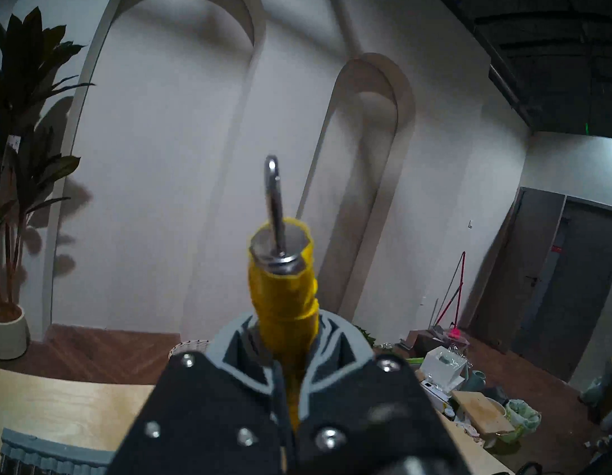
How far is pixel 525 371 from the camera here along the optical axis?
9.244 ft

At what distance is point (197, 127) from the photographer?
4.863ft

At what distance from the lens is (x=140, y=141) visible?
4.460ft

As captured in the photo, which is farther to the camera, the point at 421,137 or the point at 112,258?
the point at 421,137

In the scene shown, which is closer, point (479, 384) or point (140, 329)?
point (140, 329)

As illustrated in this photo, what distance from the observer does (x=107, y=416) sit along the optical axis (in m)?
0.320

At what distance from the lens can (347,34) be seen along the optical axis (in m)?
1.573

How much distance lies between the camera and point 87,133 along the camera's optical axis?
121.6cm

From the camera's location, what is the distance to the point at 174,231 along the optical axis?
5.180ft

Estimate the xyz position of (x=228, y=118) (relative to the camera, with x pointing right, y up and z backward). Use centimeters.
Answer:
(-45.8, 70.5, -155.3)

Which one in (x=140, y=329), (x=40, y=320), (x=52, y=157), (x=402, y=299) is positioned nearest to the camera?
(x=52, y=157)

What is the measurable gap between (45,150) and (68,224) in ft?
1.557

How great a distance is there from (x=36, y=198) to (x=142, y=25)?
102.3 centimetres

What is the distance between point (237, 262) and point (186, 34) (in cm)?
132.8

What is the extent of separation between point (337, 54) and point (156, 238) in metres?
1.572

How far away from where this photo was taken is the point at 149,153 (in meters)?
1.399

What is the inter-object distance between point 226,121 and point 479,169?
9.583ft

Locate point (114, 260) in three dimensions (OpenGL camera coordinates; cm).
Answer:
(-110.6, -13.5, -145.5)

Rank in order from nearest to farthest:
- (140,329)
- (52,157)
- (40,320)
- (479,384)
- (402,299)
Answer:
(52,157)
(40,320)
(140,329)
(479,384)
(402,299)

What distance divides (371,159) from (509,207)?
284.9 cm

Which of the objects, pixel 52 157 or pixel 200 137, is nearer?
pixel 52 157

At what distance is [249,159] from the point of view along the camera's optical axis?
4.913 feet

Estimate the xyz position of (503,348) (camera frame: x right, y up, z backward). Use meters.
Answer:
(2.586, -1.454, -3.278)
